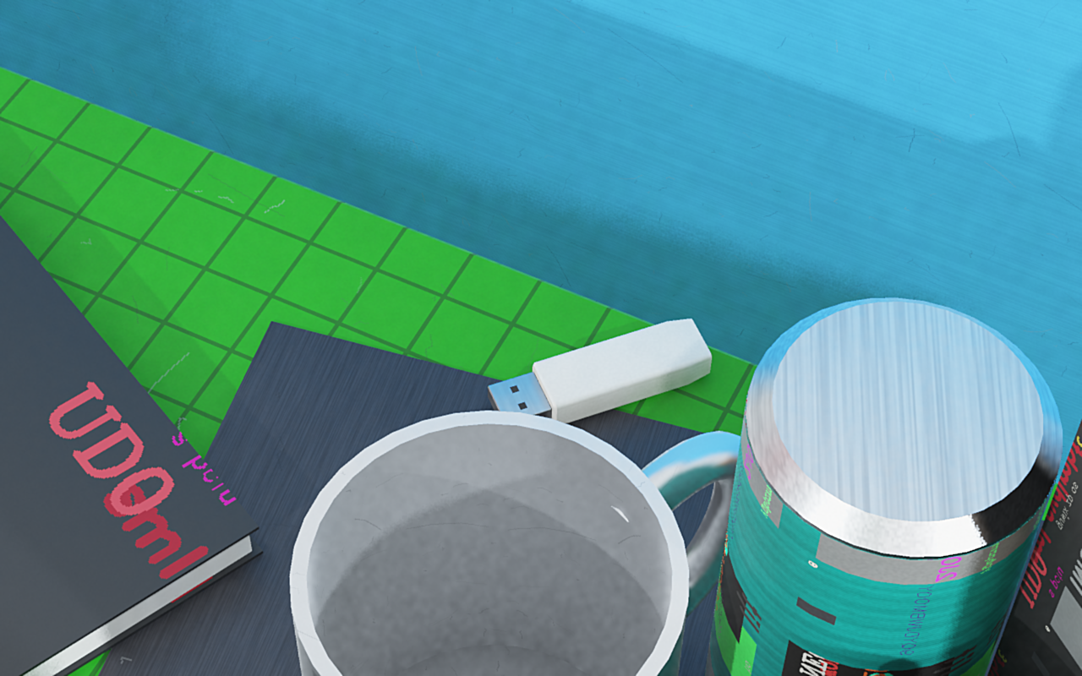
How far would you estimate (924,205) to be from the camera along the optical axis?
0.736 m

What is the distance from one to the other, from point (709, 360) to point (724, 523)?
0.078 metres

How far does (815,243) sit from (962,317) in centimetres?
40.6

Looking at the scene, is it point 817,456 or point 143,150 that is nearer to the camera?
point 817,456

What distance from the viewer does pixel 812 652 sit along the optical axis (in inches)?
14.96

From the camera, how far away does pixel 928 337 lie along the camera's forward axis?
37.0cm

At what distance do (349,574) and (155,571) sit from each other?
2.91 inches

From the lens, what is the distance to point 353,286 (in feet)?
1.795

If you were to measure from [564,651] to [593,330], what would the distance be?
9.6cm

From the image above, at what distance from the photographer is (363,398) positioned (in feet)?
1.723

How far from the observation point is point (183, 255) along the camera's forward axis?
21.75 inches

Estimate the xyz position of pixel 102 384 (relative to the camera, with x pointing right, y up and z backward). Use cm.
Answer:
(-10.4, -1.1, -51.3)

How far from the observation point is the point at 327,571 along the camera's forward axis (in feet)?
1.355

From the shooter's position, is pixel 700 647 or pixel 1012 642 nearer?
pixel 1012 642

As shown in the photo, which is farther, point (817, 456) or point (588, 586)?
point (588, 586)

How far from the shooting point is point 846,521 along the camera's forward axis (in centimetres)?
34.9

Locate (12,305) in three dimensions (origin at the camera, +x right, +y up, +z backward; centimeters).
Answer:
(-12.8, 0.8, -52.7)
